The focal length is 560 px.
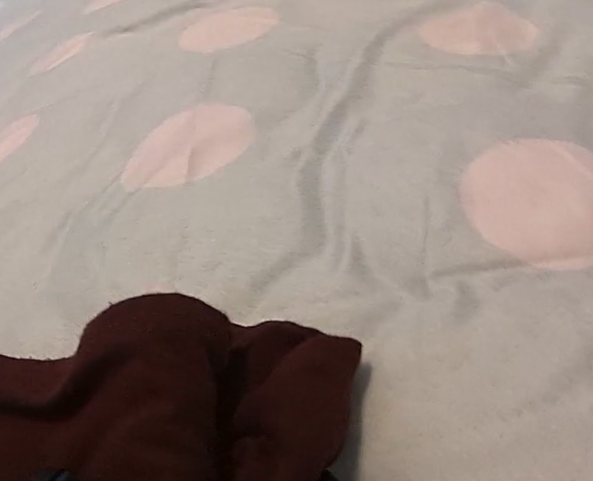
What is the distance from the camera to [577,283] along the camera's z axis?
17.5 cm

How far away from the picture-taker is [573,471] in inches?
5.26

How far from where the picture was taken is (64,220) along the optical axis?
27.0 centimetres

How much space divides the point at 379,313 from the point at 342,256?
0.098 feet

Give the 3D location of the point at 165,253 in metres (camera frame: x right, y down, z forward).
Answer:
(-0.054, 0.005, 0.231)

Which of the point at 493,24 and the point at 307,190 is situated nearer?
the point at 307,190

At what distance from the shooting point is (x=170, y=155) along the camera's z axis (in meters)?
0.283

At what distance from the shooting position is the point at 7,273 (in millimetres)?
253

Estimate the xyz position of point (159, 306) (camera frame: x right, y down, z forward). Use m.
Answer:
(-0.034, 0.016, 0.138)

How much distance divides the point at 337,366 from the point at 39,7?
733 mm

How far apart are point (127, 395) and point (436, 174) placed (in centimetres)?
15.3

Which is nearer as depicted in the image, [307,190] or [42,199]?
[307,190]

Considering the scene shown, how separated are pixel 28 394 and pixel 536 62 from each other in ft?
0.902

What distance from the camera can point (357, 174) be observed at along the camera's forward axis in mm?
236

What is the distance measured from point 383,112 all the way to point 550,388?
0.155 meters

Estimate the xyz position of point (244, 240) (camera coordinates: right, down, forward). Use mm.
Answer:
(-20, 0, 224)

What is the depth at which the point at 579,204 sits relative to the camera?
19.8 centimetres

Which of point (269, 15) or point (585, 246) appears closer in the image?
point (585, 246)

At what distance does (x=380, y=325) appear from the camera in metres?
0.182

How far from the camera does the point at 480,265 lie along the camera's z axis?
7.45 inches

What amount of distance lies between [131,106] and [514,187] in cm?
23.2

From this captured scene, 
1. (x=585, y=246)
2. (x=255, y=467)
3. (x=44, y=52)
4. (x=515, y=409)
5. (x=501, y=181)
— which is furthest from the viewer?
(x=44, y=52)

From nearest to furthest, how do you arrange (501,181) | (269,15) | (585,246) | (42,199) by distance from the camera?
(585,246) < (501,181) < (42,199) < (269,15)
